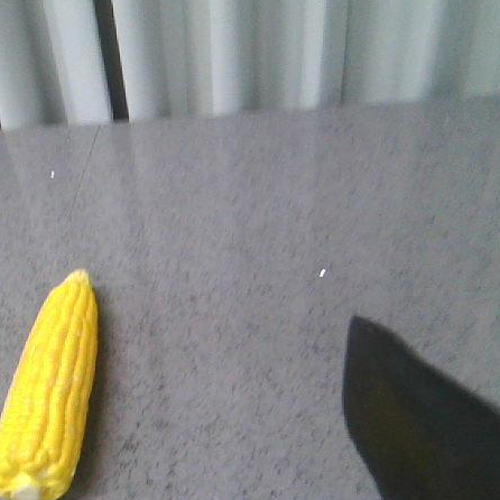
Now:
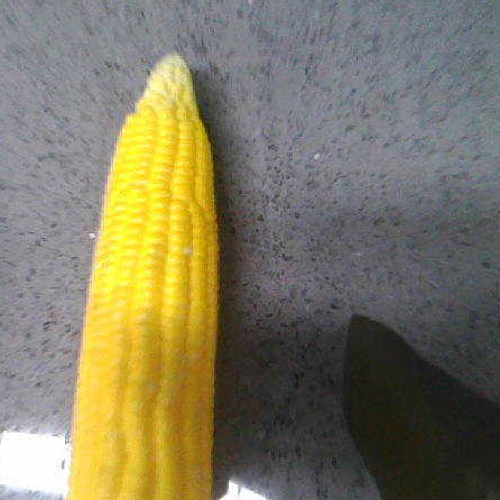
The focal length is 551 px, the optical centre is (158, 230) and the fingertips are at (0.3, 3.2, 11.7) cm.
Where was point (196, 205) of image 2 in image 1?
[85, 320]
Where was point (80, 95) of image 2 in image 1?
[24, 298]
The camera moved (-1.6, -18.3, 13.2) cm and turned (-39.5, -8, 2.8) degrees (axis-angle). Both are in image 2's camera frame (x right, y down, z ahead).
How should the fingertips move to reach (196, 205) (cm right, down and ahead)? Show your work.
In image 1: (85, 320)
Lens distortion: small
With the camera's turn undone = (85, 320) rotated by (39.5, 8, -2.8) degrees = (155, -88)
Parallax in y = -88 - 205 = -293 px
Pixels from centre = -88 - 230 = -318 px
Depth = (focal length * move down - pixels from centre * move ahead) / parallax = (551 * (-18.3) - (-318) * 13.2) / (-293) = (-10083.3 - (-4197.6)) / (-293) = -5885.7 / (-293) = 20.1 cm
Right of the camera = (x - centre x) * depth / focal length = (196 - 158) * 20.1 / 551 = 1.4 cm
Down from the camera = (y - centre y) * depth / focal length = (205 - 230) * 20.1 / 551 = -0.9 cm
Offset = (right, down, depth) - fingertips = (1.4, -0.9, 20.1) - (0.3, 3.2, 11.7) = (1.1, -4.1, 8.4) cm
Between the fingers? no
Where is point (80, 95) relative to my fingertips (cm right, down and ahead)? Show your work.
In image 1: (24, 298)
Lens distortion: small
With the camera's turn undone = (24, 298) rotated by (39.5, 8, -2.8) degrees = (84, -111)
Parallax in y = -111 - 95 = -206 px
Pixels from centre = -111 - 230 = -341 px
Depth = (focal length * move down - pixels from centre * move ahead) / parallax = (551 * (-18.3) - (-341) * 13.2) / (-206) = (-10083.3 - (-4501.2)) / (-206) = -5582.1 / (-206) = 27.1 cm
Right of the camera = (x - centre x) * depth / focal length = (80 - 158) * 27.1 / 551 = -3.8 cm
Down from the camera = (y - centre y) * depth / focal length = (95 - 230) * 27.1 / 551 = -6.6 cm
Offset = (right, down, depth) - fingertips = (-3.8, -6.6, 27.1) - (0.3, 3.2, 11.7) = (-4.1, -9.8, 15.4) cm
Between the fingers? no
